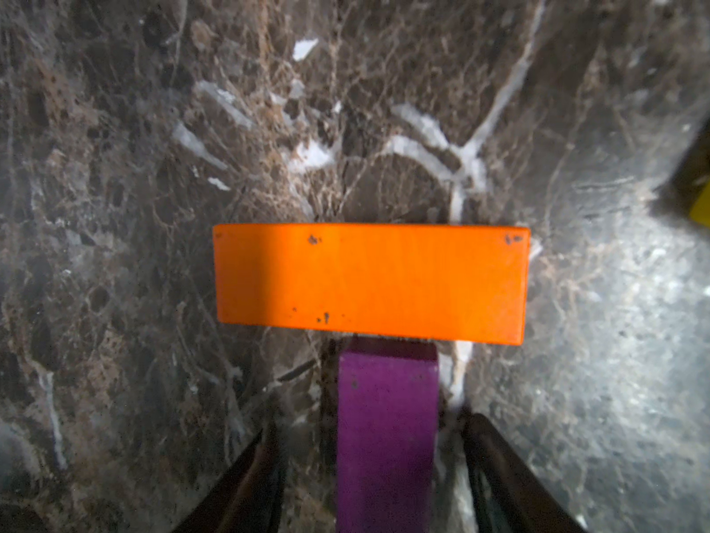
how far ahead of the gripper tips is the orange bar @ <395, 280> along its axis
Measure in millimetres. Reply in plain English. Depth-wise, along the approach, the orange bar @ <395, 280> lies in front of the fingers by 7 millimetres.
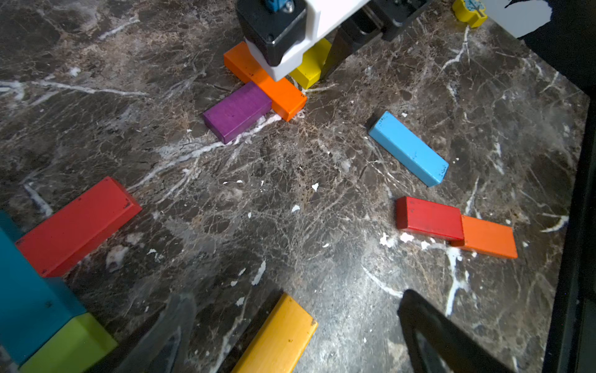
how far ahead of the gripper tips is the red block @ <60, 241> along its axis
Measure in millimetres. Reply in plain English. Depth-wise, along the approach, the red block @ <60, 241> lies in front of the fingers by 41 millimetres.
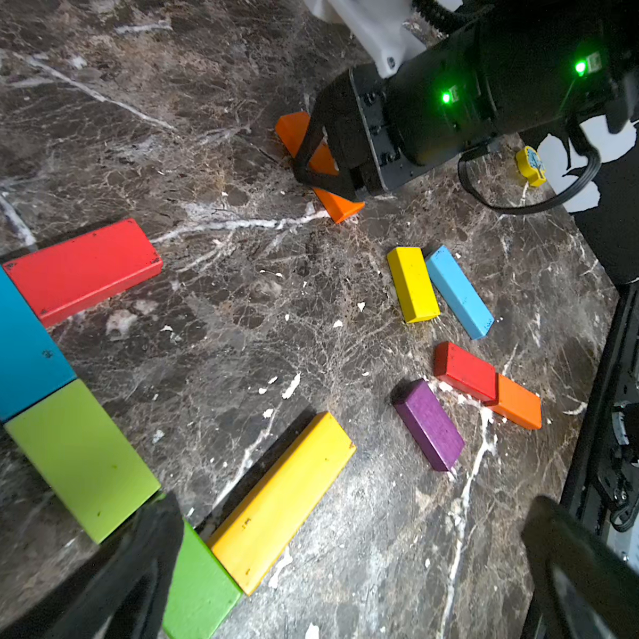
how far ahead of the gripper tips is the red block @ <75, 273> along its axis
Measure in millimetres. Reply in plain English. Depth-wise, along the approach, the red block @ <75, 273> lies in front of the fingers by 101 millimetres.
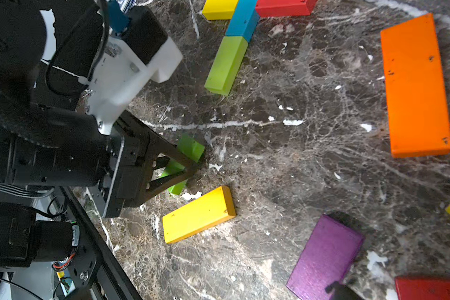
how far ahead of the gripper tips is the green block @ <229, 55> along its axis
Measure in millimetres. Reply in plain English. Depth-wise, along the approach, the green block @ <229, 55> lies in front of the fingers by 229 millimetres.
